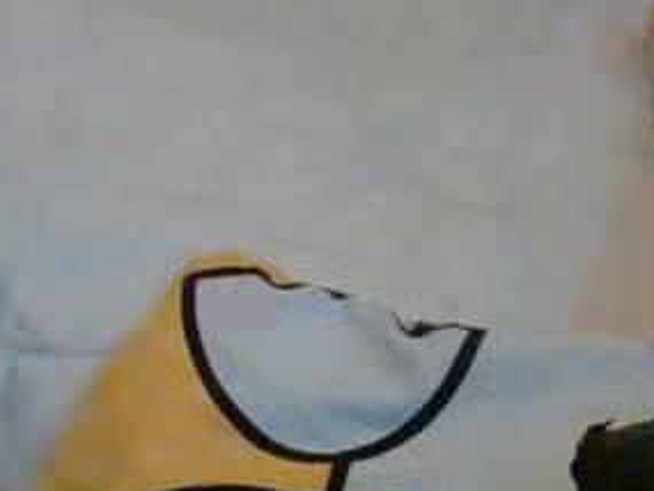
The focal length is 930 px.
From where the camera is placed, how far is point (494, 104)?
625mm

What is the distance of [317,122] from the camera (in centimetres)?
56.0

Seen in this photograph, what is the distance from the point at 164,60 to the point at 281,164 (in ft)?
0.462

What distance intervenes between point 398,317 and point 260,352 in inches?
1.99

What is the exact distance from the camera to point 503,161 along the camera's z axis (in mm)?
554

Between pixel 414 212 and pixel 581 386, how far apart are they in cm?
19.9

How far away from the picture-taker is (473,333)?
32.1cm

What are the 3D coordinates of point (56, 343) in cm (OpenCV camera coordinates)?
(-10.9, 3.9, 36.8)

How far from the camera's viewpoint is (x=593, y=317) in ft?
1.410

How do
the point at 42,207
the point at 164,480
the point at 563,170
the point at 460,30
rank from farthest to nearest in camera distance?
1. the point at 460,30
2. the point at 563,170
3. the point at 42,207
4. the point at 164,480

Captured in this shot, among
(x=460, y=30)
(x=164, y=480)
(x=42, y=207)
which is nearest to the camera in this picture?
(x=164, y=480)

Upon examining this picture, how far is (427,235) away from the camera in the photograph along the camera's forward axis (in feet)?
1.546

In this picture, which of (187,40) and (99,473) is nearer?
(99,473)

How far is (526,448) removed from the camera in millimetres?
286

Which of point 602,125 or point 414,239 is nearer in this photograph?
point 414,239

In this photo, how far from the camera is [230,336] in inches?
12.98

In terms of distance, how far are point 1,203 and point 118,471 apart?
0.664 feet

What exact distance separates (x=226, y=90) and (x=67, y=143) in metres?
0.118

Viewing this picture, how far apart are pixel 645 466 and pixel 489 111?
0.535m

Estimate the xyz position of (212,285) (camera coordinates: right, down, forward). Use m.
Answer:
(-0.043, 0.015, 0.351)

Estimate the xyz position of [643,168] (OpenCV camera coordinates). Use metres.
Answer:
(0.178, -0.041, 0.575)

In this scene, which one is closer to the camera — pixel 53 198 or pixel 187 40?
pixel 53 198

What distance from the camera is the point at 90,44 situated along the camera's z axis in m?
0.608
